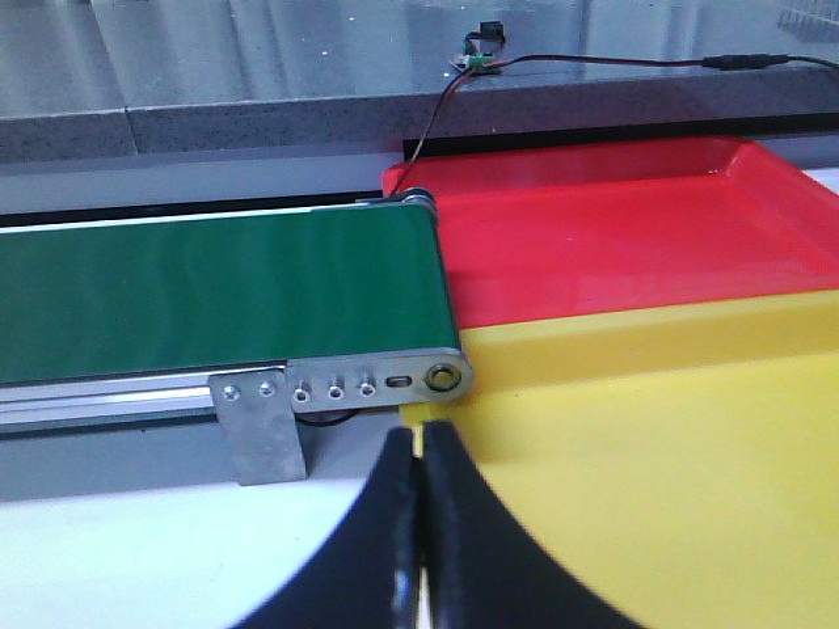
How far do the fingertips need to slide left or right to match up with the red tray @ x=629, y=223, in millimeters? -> right: 166 mm
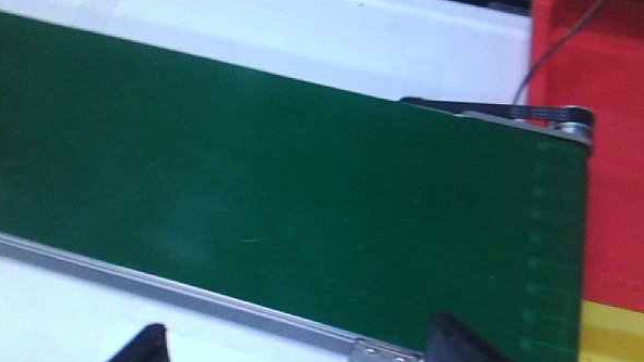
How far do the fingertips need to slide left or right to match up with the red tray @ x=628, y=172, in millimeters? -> right: 240 mm
